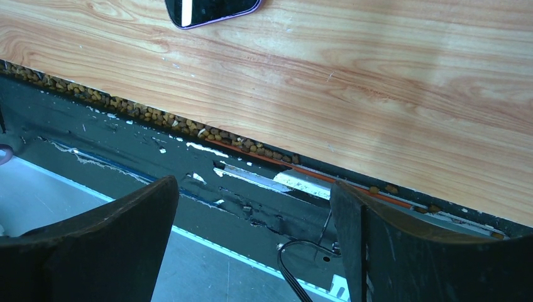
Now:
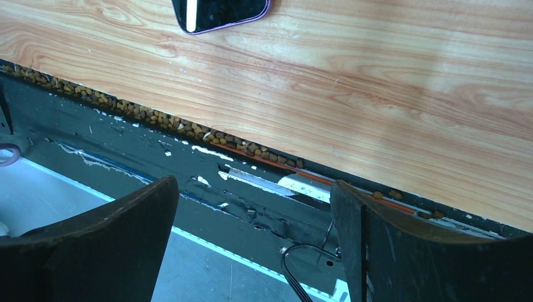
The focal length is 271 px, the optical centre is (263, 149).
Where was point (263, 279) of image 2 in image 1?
[260, 275]
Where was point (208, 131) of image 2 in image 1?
[203, 127]
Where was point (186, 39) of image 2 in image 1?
[179, 34]
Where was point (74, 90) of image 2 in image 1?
[66, 87]
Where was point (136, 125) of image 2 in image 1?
[130, 122]
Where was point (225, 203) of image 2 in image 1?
[221, 200]
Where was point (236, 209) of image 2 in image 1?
[231, 206]
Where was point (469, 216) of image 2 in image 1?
[464, 209]
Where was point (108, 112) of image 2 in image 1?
[101, 109]
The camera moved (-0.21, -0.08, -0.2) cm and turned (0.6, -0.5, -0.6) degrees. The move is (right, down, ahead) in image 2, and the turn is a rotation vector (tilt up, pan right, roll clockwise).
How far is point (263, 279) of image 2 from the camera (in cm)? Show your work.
In image 1: (260, 275)
Lens distortion: small
With the camera's turn undone = (260, 275) rotated by (-0.6, 0.5, 0.6) degrees = (261, 278)
Parallax in x = 261 − 263 = -2 px, too small to triangulate
Estimated depth ≈ 29.4 cm
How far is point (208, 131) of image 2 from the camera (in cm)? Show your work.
In image 1: (203, 127)
Lens distortion: small
With the camera's turn undone = (203, 127) rotated by (-0.6, 0.5, 0.6) degrees = (206, 129)
Parallax in x = 206 − 208 = -2 px, too small to triangulate
Estimated depth ≈ 25.7 cm
